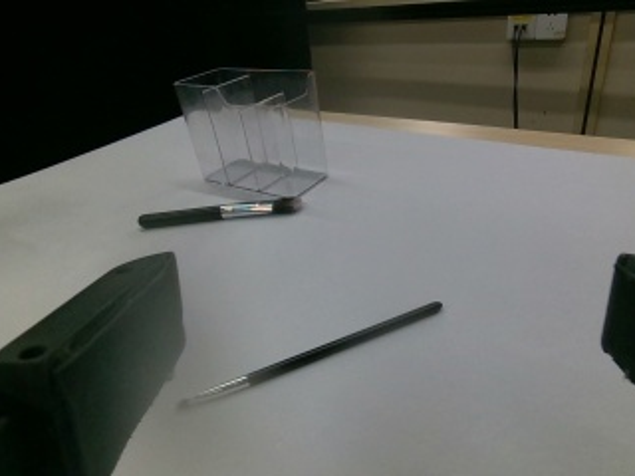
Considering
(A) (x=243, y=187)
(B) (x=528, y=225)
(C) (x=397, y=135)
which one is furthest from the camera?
(C) (x=397, y=135)

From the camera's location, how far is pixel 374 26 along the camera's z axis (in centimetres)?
154.7

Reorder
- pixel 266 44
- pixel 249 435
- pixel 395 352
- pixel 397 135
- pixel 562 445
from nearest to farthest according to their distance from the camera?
pixel 562 445
pixel 249 435
pixel 395 352
pixel 397 135
pixel 266 44

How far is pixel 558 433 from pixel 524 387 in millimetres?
24

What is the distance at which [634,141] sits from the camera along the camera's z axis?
17.07 inches

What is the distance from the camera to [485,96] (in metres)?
1.440

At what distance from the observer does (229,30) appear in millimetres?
1182

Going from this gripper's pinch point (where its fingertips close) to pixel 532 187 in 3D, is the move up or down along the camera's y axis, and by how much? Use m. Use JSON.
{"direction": "up", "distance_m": 0.049}

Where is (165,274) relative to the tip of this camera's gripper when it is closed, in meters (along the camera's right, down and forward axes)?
(-0.046, 0.001, -0.028)

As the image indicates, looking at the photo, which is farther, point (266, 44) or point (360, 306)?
point (266, 44)

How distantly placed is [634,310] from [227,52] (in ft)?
4.182

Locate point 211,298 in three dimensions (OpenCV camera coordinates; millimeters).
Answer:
(-69, 40, 289)

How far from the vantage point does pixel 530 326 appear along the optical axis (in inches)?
8.72

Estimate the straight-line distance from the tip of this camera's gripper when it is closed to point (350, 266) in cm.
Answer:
18.4

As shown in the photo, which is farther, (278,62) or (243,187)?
(278,62)

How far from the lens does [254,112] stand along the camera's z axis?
361 mm

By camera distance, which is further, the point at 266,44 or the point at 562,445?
the point at 266,44

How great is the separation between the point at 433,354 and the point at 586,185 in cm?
22.5

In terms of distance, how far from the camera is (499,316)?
23.2cm

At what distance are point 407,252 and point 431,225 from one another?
0.135 feet

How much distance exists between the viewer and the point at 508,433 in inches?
6.89

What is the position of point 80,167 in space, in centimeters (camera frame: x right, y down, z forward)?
(-29.3, -8.8, 55.8)

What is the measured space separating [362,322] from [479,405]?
0.079m

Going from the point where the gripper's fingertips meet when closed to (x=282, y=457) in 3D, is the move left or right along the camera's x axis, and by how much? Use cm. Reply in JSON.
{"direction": "left", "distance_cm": 3.3}

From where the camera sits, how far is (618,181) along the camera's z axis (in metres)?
0.335

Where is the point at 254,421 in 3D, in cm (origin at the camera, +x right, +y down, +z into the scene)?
(-2.9, 8.6, 20.4)

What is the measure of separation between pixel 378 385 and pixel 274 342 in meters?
0.066
